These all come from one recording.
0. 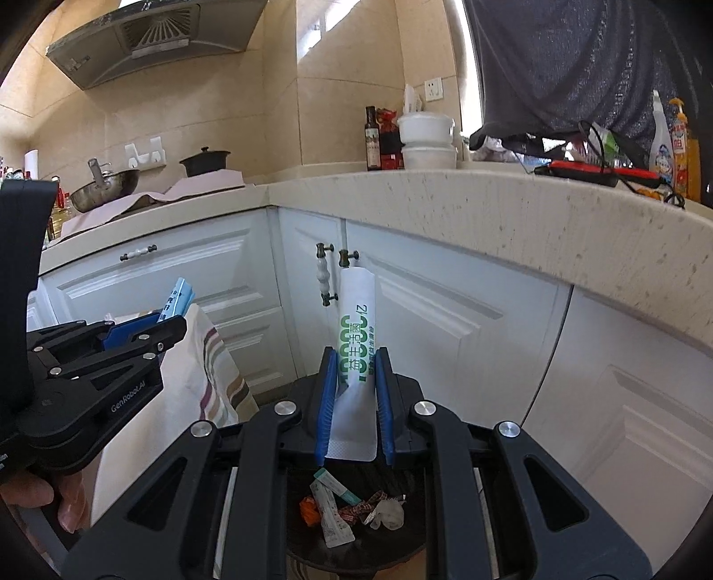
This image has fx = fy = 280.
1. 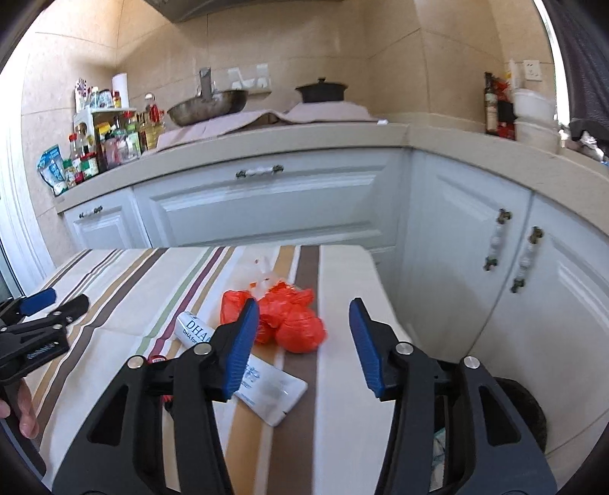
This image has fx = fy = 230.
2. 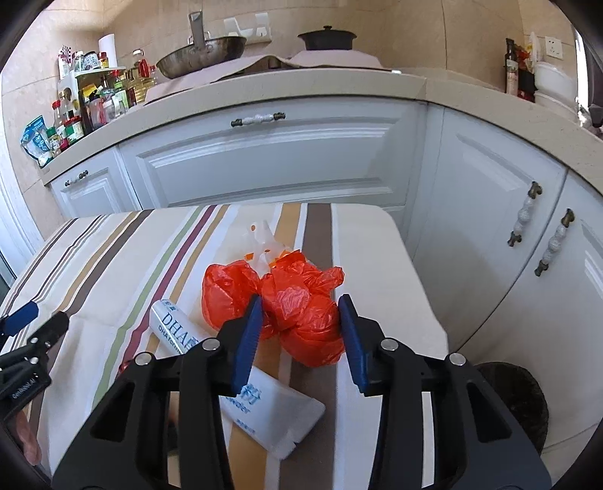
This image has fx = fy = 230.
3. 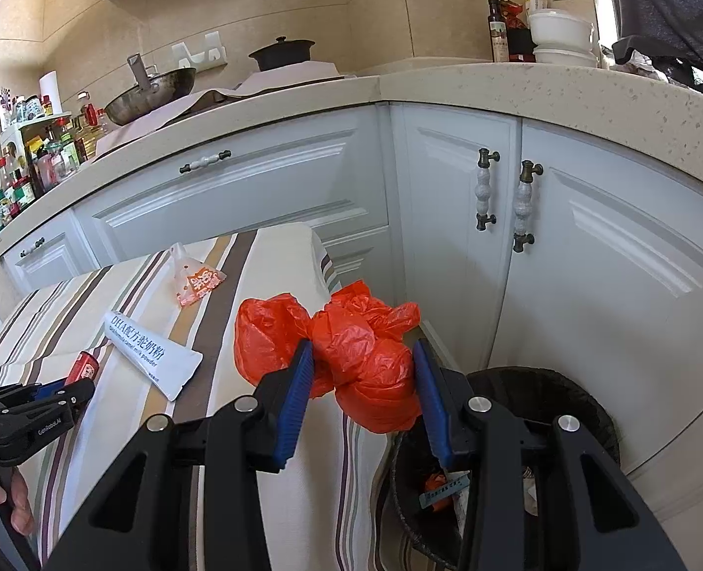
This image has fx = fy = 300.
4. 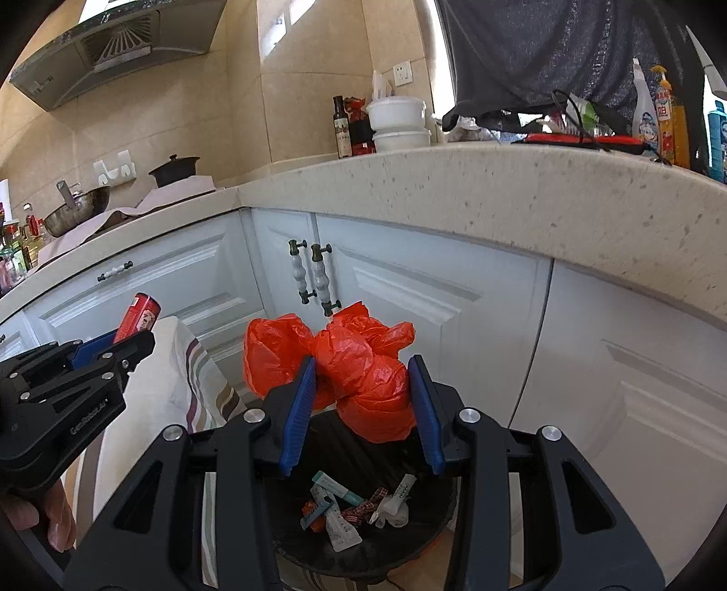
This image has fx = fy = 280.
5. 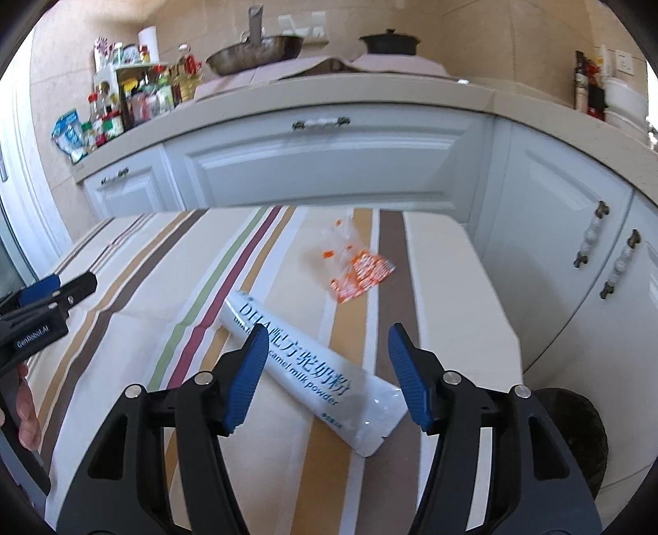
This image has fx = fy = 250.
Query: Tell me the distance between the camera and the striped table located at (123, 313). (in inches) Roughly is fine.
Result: 8 inches
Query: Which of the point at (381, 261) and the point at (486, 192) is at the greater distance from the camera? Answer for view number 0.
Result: the point at (381, 261)
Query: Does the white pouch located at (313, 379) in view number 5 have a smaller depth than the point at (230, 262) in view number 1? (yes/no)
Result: yes
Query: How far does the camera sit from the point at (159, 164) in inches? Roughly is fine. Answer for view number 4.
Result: 35 inches
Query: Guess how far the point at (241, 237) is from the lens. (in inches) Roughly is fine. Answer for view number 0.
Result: 28 inches
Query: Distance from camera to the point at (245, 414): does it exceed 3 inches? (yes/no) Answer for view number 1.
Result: yes
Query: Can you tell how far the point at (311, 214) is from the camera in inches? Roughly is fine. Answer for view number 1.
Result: 25 inches
